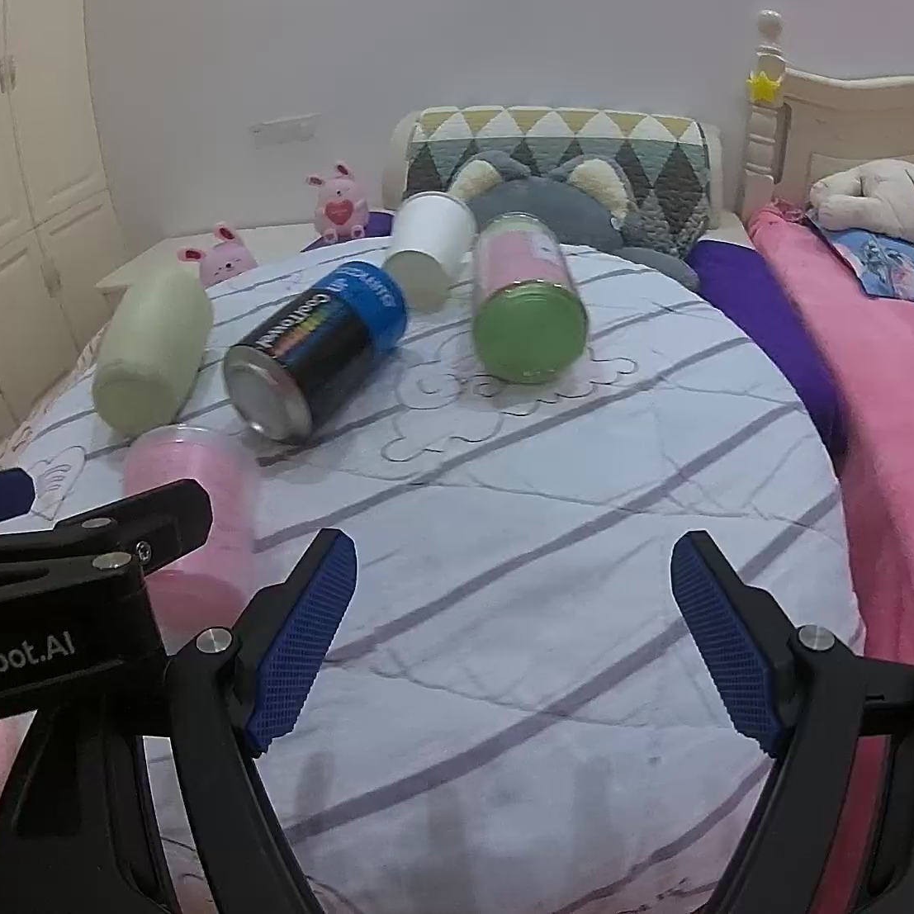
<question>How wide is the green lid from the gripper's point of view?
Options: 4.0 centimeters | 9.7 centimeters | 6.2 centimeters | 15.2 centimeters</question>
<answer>6.2 centimeters</answer>
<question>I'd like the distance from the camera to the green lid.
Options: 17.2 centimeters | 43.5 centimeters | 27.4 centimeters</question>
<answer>27.4 centimeters</answer>
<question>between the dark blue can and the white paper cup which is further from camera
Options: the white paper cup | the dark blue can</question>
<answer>the white paper cup</answer>
